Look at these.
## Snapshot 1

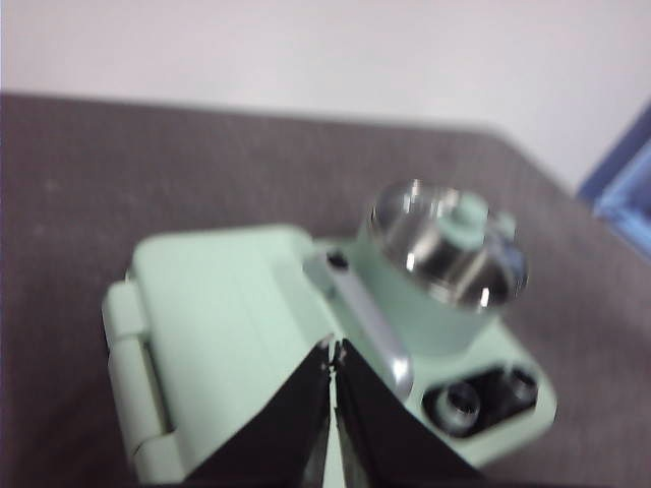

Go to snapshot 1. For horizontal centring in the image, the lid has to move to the left.
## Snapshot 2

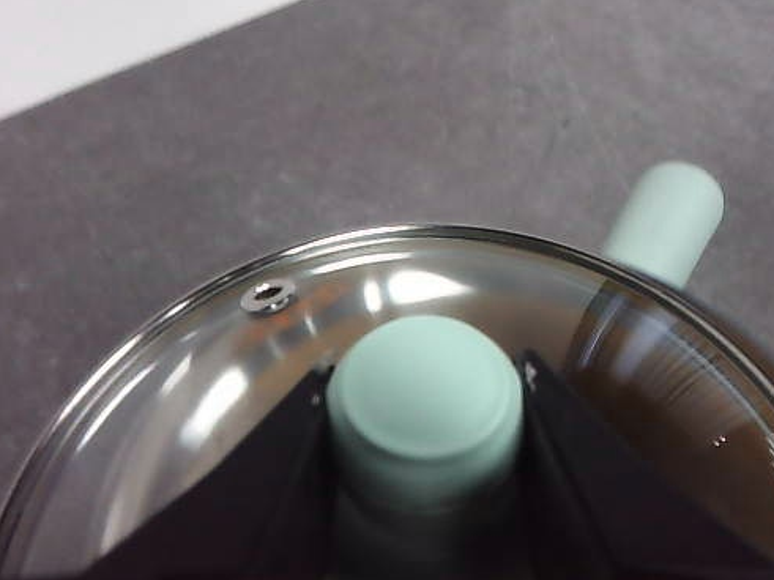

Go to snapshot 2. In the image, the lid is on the left.
